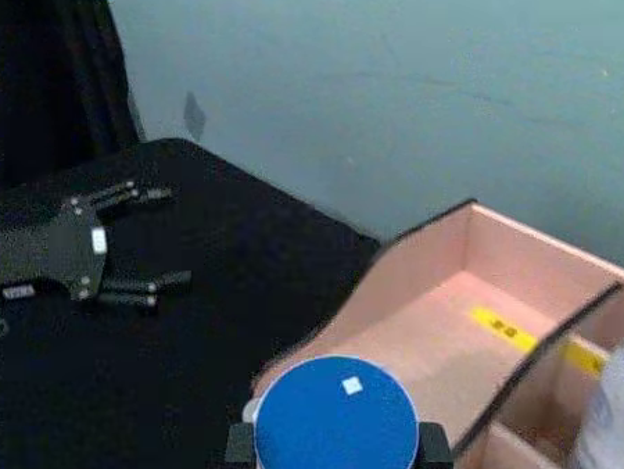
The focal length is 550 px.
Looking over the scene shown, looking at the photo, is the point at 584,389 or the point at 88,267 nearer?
the point at 584,389

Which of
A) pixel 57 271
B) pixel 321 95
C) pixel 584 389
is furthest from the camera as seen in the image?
pixel 321 95

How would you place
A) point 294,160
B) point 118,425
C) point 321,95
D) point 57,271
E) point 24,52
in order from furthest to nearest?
point 24,52
point 294,160
point 321,95
point 118,425
point 57,271

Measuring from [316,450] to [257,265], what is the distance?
425mm

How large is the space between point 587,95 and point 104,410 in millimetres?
413

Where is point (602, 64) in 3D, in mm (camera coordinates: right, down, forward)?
(180, -105, 344)

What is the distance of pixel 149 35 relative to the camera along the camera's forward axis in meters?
0.818

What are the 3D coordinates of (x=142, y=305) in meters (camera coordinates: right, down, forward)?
(-0.110, 0.046, 0.351)

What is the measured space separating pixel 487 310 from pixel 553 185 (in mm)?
116

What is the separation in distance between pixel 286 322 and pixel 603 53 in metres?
0.314

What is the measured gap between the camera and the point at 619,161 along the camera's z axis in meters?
0.360

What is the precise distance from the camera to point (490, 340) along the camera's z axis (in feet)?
1.100

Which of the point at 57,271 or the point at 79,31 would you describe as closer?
the point at 57,271

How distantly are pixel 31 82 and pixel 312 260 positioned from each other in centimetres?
58.9

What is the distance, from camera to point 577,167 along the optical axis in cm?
38.4

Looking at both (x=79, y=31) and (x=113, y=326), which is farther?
(x=79, y=31)

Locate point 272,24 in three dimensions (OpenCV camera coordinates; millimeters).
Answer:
(-41, -219, 585)

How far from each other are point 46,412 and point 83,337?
0.085 metres

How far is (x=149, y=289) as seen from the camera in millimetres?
354

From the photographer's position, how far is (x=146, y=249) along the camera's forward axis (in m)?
0.607

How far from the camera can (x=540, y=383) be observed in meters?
0.274

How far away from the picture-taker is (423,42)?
44.5 cm

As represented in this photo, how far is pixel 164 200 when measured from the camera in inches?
15.95
